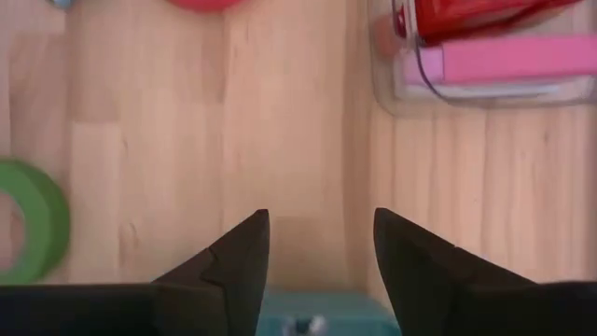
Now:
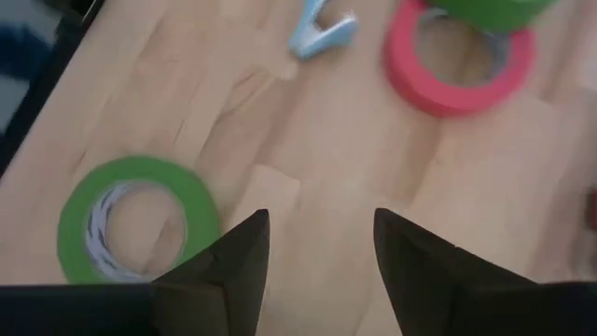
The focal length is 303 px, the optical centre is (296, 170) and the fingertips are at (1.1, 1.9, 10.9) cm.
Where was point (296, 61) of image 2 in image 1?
[61, 10]
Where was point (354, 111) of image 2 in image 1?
[138, 37]
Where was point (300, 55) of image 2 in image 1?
[60, 2]
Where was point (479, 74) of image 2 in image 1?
out of view
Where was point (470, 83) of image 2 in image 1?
out of view
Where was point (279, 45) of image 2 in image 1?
[35, 2]
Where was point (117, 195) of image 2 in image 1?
out of view
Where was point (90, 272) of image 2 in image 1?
out of view
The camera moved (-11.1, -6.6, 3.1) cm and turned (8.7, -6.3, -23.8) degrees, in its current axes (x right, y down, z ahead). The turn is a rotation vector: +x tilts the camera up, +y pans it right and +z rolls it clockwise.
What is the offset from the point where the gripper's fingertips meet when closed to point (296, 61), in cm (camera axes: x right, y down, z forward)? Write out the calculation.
In image 1: (61, 10)
Lens distortion: small
With the camera's turn undone = (61, 10) rotated by (-8.7, 6.3, 23.8) degrees = (187, 9)
Shift in x = 187 - 296 = -109 px
Pixels from centre = 187 - 296 = -109 px
Depth = (focal length * move right - pixels from centre * move ahead) / shift = (303 * (-11.1) - (-109) * 3.1) / (-109) = (-3363.3 - (-337.9)) / (-109) = -3025.4 / (-109) = 27.8 cm
Right of the camera = (x - centre x) * depth / focal length = (296 - 296) * 27.8 / 303 = 0.0 cm
Down from the camera = (y - centre y) * depth / focal length = (61 - 170) * 27.8 / 303 = -10.0 cm
From the fingertips = (right, down, depth) - fingertips = (0.0, -10.0, 27.8) - (1.1, 1.9, 10.9) = (-1.1, -11.9, 16.9) cm
Between the fingers? no
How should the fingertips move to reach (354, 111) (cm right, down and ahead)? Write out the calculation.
In image 1: (138, 37)
Lens distortion: small
With the camera's turn undone = (138, 37) rotated by (-8.7, 6.3, 23.8) degrees = (236, 52)
Shift in x = 236 - 354 = -118 px
Pixels from centre = 236 - 296 = -60 px
Depth = (focal length * move right - pixels from centre * move ahead) / shift = (303 * (-11.1) - (-60) * 3.1) / (-118) = (-3363.3 - (-186)) / (-118) = -3177.3 / (-118) = 26.9 cm
Right of the camera = (x - centre x) * depth / focal length = (354 - 296) * 26.9 / 303 = 5.1 cm
Down from the camera = (y - centre y) * depth / focal length = (111 - 170) * 26.9 / 303 = -5.2 cm
From the fingertips = (right, down, depth) - fingertips = (5.1, -5.2, 26.9) - (1.1, 1.9, 10.9) = (4.0, -7.1, 16.0) cm
Between the fingers? no
